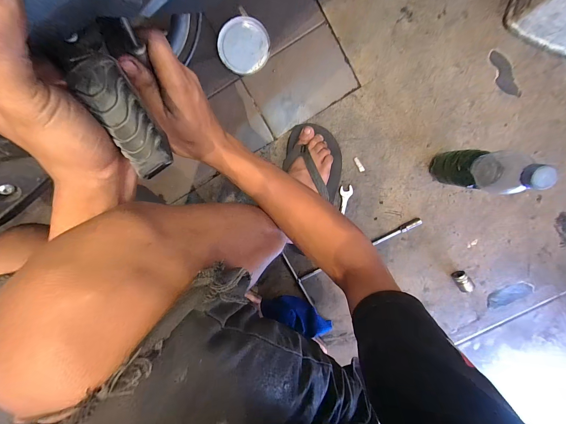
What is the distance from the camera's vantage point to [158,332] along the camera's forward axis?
13.1 cm

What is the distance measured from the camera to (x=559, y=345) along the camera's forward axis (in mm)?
630

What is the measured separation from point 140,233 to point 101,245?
2.0 cm

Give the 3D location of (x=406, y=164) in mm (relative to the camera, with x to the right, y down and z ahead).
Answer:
(268, -105, 564)

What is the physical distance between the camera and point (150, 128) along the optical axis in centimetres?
17.5

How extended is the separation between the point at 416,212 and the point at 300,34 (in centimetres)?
45.1

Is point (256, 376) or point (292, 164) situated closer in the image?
point (256, 376)

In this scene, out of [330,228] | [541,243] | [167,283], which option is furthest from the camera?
[541,243]

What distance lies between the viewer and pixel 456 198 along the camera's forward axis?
22.62 inches

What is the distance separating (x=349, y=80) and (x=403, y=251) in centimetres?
38.7

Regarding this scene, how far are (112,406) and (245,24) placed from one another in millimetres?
609

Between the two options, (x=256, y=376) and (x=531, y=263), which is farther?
(x=531, y=263)

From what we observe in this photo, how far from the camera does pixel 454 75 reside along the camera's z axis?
1.789 feet

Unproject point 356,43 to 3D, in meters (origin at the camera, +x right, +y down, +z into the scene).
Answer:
(0.147, -0.340, 0.521)

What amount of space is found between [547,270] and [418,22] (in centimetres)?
62.8

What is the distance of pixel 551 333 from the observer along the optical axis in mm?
623

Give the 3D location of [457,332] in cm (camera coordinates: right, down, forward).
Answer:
(41.9, 29.1, 62.3)

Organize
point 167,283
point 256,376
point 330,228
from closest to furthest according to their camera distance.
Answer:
point 167,283, point 256,376, point 330,228

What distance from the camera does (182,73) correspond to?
236 mm

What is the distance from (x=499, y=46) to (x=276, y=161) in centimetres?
52.4

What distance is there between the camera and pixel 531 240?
23.18 inches

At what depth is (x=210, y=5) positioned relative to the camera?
1.636 feet
